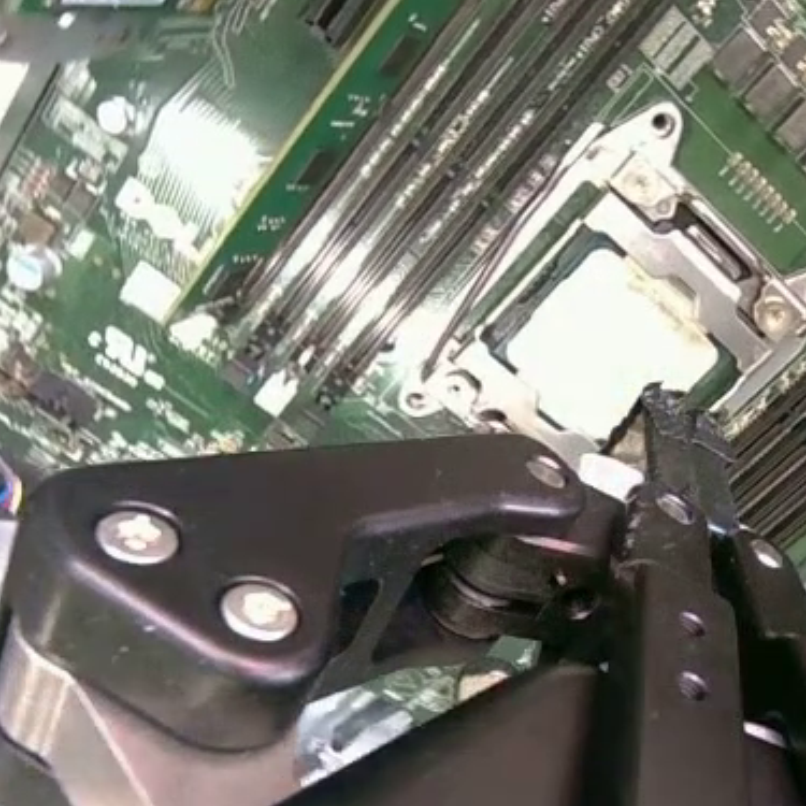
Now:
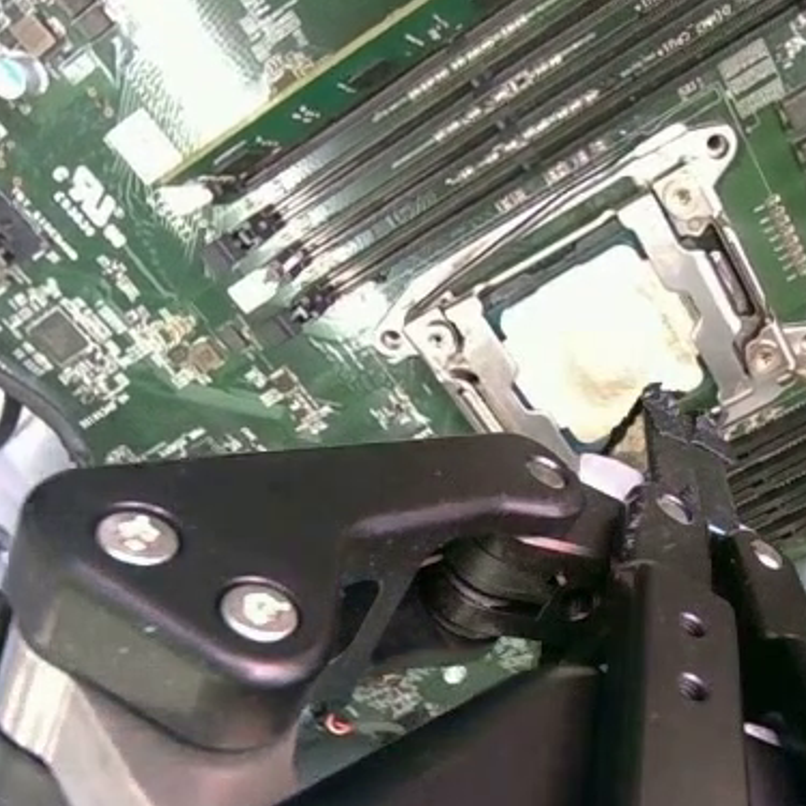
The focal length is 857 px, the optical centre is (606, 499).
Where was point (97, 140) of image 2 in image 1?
[115, 300]
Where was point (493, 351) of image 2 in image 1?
[510, 385]
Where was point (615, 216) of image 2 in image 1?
[583, 223]
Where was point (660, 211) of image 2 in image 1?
[625, 205]
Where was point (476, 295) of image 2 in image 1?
[478, 337]
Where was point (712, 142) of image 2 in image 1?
[657, 123]
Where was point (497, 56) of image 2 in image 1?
[428, 111]
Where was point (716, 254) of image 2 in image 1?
[694, 229]
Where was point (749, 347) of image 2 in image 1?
[755, 309]
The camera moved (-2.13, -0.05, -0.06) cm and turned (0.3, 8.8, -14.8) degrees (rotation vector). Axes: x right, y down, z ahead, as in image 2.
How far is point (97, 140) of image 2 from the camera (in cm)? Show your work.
Match in image 1: (115, 300)
Lens distortion: small
With the camera's turn undone = (115, 300) rotated by (-0.3, -8.8, 14.8) degrees = (2, 135)
Shift in x = 2 - 97 = -95 px
Pixels from centre = 2 - 606 = -604 px
Depth = (focal length · move right - pixels from centre · move ahead) / shift = (857 · (-2.13) - (-604) · (-0.06)) / (-95) = (-1825.41 - 36.24) / (-95) = -1861.65 / (-95) = 19.6 cm
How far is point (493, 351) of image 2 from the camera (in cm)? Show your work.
Match in image 1: (510, 385)
Lens distortion: small
With the camera's turn undone = (510, 385) rotated by (-0.3, -8.8, 14.8) degrees = (408, 348)
Shift in x = 408 - 493 = -85 px
Pixels from centre = 408 - 606 = -198 px
Depth = (focal length · move right - pixels from centre · move ahead) / shift = (857 · (-2.13) - (-198) · (-0.06)) / (-85) = (-1825.41 - 11.88) / (-85) = -1837.29 / (-85) = 21.6 cm
